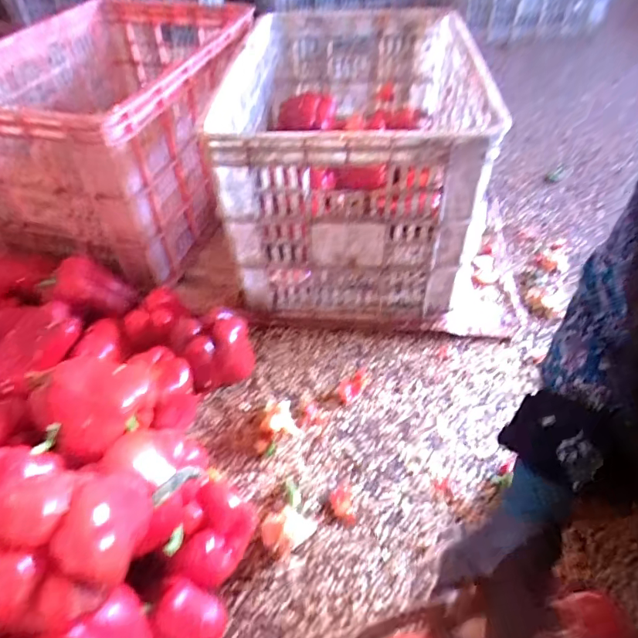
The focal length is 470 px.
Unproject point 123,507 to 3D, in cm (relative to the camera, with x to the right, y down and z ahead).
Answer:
(-14.3, 13.8, 34.2)

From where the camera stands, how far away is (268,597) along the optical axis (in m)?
0.480

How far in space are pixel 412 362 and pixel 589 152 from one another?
0.807m

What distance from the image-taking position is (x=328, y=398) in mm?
639

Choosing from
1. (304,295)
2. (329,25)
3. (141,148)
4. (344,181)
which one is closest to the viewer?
(344,181)

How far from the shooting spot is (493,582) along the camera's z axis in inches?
13.98

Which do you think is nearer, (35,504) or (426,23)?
(35,504)

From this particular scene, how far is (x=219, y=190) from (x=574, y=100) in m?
1.268

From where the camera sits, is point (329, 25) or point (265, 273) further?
point (329, 25)

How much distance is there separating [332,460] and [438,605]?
0.243m

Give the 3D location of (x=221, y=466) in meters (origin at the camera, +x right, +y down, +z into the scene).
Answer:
(-0.118, 0.179, 0.567)

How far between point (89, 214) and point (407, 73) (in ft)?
2.206

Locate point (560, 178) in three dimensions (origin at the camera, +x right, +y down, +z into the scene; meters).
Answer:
(0.528, -0.307, 1.019)

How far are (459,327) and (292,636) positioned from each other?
45.7 cm

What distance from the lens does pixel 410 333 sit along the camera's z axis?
2.303ft

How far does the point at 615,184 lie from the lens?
0.982 meters

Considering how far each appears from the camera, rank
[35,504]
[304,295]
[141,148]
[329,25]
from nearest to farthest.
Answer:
[35,504], [141,148], [304,295], [329,25]

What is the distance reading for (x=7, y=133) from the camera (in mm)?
598

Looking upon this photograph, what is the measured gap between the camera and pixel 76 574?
294 mm

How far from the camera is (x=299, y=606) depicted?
47.4 cm

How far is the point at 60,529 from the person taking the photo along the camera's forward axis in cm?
31.0

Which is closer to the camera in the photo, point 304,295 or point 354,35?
point 304,295

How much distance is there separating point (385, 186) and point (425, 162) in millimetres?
53
